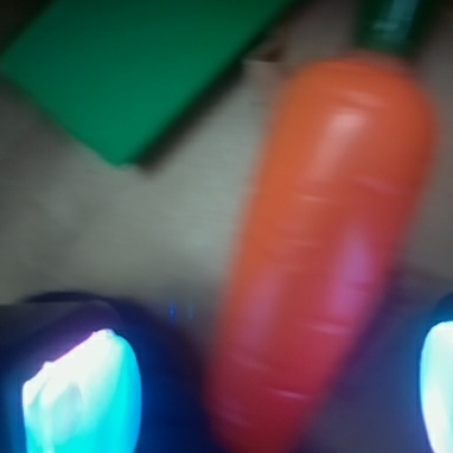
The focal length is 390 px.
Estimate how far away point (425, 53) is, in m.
0.08
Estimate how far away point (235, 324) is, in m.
0.07
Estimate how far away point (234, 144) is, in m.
0.09
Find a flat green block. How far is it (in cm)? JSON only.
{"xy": [159, 27], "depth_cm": 7.3}
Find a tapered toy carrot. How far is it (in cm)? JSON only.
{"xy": [325, 260], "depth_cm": 6.4}
